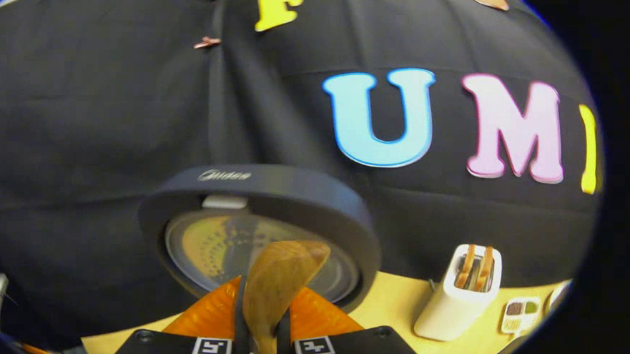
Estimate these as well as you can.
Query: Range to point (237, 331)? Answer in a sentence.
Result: The depth of point (237, 331) is 73 millimetres.
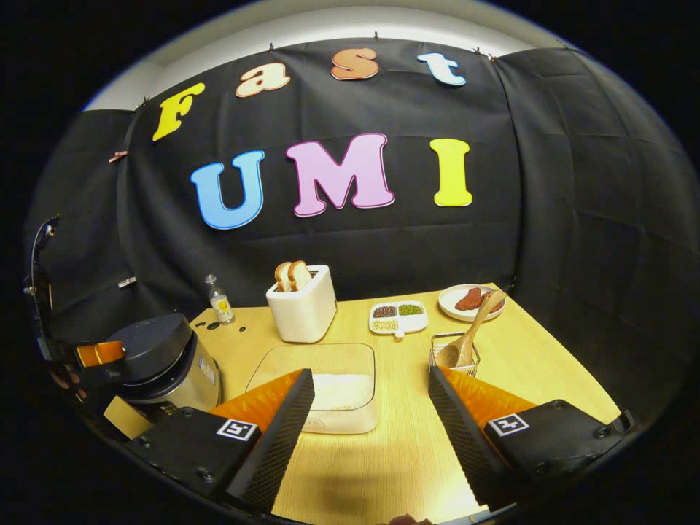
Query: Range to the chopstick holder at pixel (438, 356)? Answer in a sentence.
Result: The depth of the chopstick holder at pixel (438, 356) is 353 millimetres.
